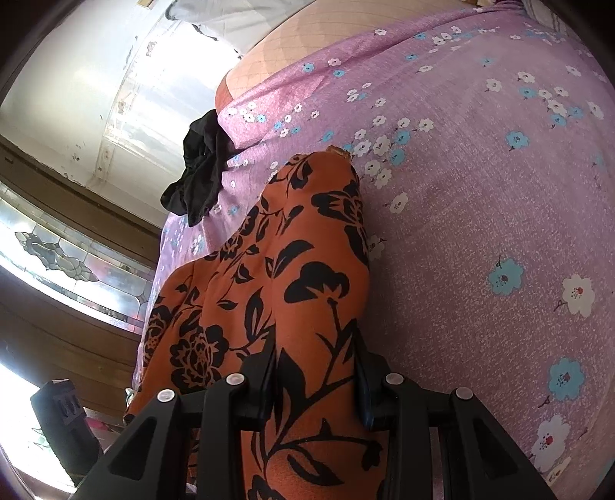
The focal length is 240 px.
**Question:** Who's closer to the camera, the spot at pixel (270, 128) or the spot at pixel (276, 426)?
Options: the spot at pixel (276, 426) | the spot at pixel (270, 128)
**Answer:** the spot at pixel (276, 426)

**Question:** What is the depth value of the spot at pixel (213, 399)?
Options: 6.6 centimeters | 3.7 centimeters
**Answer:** 6.6 centimeters

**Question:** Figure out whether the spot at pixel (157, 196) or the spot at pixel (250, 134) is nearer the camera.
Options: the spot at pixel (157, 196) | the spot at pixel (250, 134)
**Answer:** the spot at pixel (250, 134)

